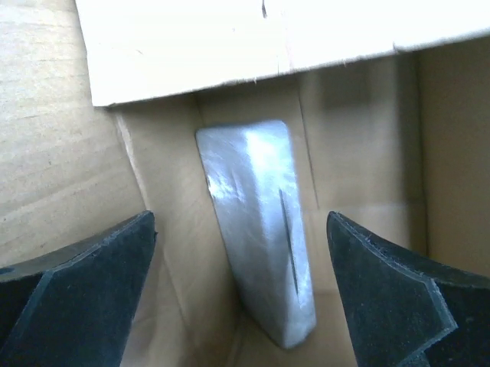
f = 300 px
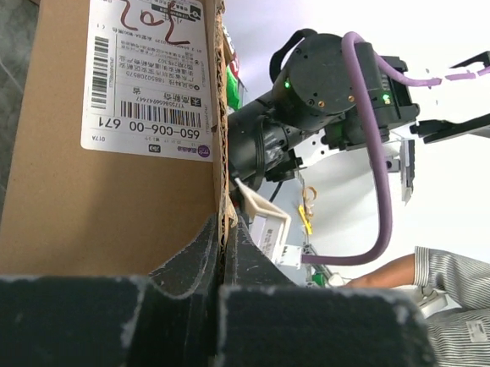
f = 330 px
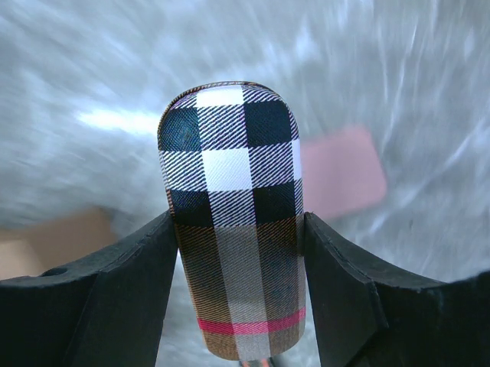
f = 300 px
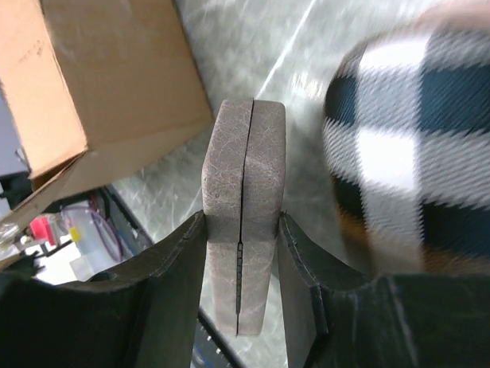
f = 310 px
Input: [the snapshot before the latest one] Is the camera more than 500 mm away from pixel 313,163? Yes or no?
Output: No.
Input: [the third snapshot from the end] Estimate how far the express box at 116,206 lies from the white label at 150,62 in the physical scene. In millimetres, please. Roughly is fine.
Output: ~84 mm.
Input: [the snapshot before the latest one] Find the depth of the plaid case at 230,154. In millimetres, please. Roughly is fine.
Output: ~121 mm.
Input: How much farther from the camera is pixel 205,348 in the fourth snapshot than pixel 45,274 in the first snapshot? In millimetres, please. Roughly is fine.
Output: 370 mm.
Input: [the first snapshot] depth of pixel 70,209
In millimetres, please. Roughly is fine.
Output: ~120 mm.
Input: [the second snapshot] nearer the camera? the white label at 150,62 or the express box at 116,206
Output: The express box.
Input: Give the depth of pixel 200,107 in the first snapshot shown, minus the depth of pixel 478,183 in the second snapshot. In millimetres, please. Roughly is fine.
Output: -881 mm.
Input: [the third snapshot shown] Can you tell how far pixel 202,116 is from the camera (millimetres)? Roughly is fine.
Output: ~119 mm.
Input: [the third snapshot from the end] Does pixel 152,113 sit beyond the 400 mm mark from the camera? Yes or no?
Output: No.
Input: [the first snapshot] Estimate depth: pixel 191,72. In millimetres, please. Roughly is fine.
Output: ~120 mm.
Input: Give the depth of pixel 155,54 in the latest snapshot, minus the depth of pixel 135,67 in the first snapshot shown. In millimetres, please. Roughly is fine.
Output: 115 mm.
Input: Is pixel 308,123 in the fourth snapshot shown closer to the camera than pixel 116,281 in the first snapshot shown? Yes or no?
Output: No.
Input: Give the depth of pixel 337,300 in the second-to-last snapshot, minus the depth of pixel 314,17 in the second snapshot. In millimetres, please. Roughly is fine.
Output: -615 mm.
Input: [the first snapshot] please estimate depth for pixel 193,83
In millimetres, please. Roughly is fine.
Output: ~120 mm.
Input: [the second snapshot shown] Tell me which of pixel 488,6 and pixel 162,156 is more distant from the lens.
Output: Pixel 488,6.
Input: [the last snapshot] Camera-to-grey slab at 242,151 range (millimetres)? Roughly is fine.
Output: ~129 mm.
